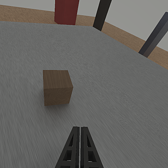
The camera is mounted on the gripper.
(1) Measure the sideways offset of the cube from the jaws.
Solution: 3.9 cm to the left.
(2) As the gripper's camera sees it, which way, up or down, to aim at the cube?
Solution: Up.
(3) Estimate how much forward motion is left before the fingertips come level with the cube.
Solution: Roughly 7.4 cm.
